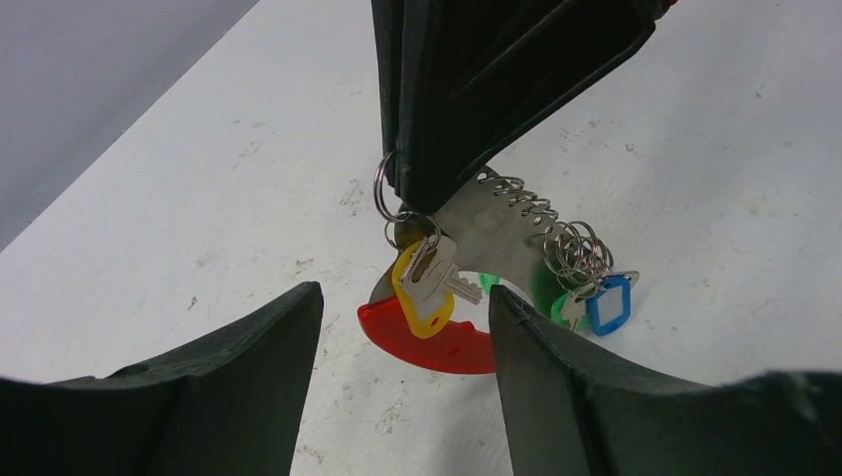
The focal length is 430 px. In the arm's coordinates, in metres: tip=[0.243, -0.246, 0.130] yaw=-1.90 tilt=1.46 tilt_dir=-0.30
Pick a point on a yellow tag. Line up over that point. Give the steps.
Yellow tag: pixel (425, 329)
Spot straight below the gripper: (414, 306)
Gap right in the picture ≈ 0.000 m
Gap up in the picture ≈ -0.003 m
Picture right, in the arm's axes = (cos(yaw), sin(yaw)) = (cos(-1.90), sin(-1.90)) = (-0.323, -0.946)
Picture up, in the arm's axes = (-sin(yaw), cos(yaw)) = (0.946, -0.323)
Move = gap right × picture right + gap up × picture up = 0.000 × (-0.323, -0.946) + (-0.003) × (0.946, -0.323) = (-0.003, 0.001) m
Goal = tip + move = (0.243, -0.246) + (-0.003, 0.001) = (0.240, -0.245) m
Distance to move = √((-0.003)² + 0.001²) = 0.003 m
Lined up to begin with (within 0.02 m)? 0.003 < 0.02, so yes
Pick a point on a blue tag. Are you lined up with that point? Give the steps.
Blue tag: pixel (609, 304)
Spot straight below the gripper: (414, 306)
Gap right in the picture ≈ 0.080 m
Gap up in the picture ≈ 0.026 m
Picture right, in the arm's axes = (cos(yaw), sin(yaw)) = (cos(-1.90), sin(-1.90)) = (-0.323, -0.946)
Picture up, in the arm's axes = (-sin(yaw), cos(yaw)) = (0.946, -0.323)
Move = gap right × picture right + gap up × picture up = 0.080 × (-0.323, -0.946) + 0.026 × (0.946, -0.323) = (-0.001, -0.084) m
Goal = tip + move = (0.243, -0.246) + (-0.001, -0.084) = (0.242, -0.330) m
Distance to move = √((-0.001)² + (-0.084)²) = 0.084 m
Lined up (within 0.02 m)? 0.084 ≥ 0.02, so no
